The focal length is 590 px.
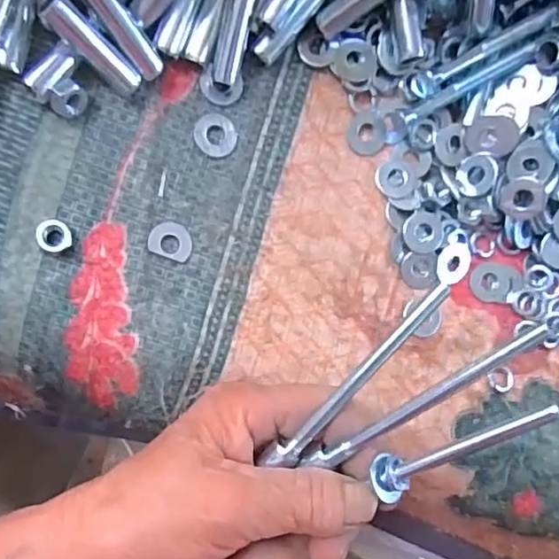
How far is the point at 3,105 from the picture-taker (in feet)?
0.781

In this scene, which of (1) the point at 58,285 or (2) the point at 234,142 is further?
(2) the point at 234,142

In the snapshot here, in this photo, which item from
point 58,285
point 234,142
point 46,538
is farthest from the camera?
point 234,142

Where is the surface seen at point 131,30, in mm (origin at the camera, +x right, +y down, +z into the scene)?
(-59, -96, 241)

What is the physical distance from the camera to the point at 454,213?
0.285 meters

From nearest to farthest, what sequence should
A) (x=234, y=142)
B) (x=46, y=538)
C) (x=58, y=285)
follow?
(x=46, y=538) < (x=58, y=285) < (x=234, y=142)

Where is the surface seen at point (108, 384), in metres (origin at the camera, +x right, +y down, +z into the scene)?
(-0.075, 0.046, 0.248)

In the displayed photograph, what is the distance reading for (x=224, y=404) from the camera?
0.214 metres

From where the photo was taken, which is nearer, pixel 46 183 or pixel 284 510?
pixel 284 510

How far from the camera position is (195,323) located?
250 mm

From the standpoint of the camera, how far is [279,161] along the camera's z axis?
27.0 centimetres

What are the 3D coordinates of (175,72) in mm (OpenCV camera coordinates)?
(-45, -86, 260)

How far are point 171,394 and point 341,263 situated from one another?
96 mm

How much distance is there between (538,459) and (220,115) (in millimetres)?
216

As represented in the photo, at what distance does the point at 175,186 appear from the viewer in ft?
0.841

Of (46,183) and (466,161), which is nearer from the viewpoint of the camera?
(46,183)

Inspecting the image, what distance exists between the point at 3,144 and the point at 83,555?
0.527 ft

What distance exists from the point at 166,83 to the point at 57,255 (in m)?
0.086

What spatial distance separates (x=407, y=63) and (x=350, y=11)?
0.035 meters

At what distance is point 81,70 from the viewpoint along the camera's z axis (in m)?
0.245

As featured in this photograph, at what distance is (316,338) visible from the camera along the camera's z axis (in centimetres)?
26.1

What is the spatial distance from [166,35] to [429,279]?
156mm

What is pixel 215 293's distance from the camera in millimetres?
254
